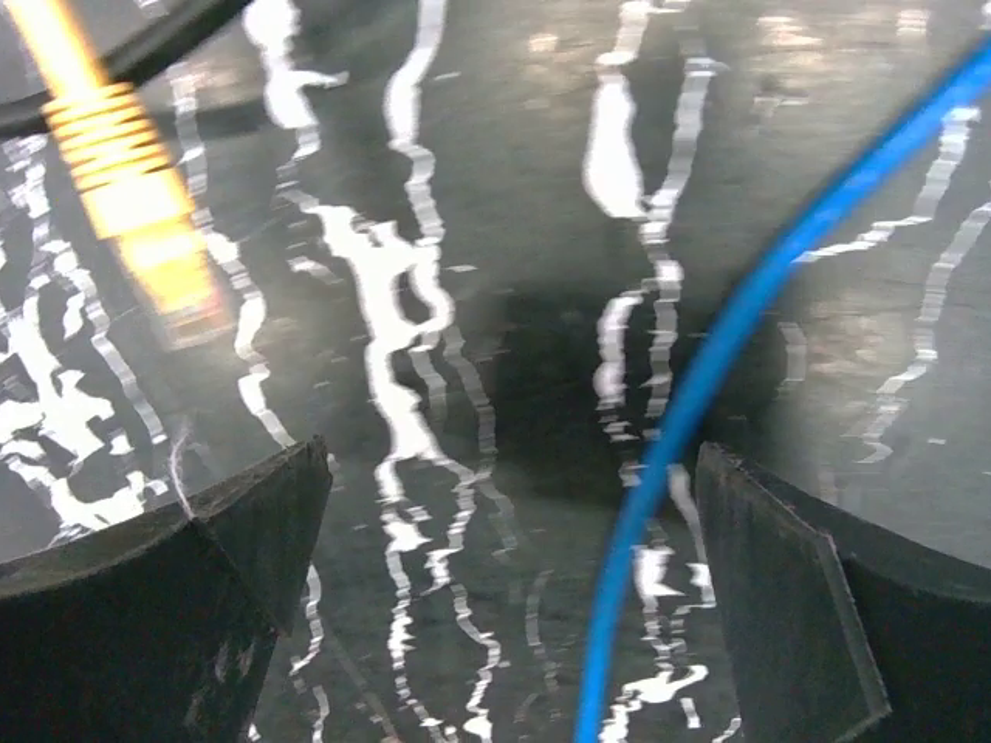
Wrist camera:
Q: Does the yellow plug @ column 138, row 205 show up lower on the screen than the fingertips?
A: No
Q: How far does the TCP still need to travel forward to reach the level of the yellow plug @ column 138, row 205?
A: About 1.0 cm
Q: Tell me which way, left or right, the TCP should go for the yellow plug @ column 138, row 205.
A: Left
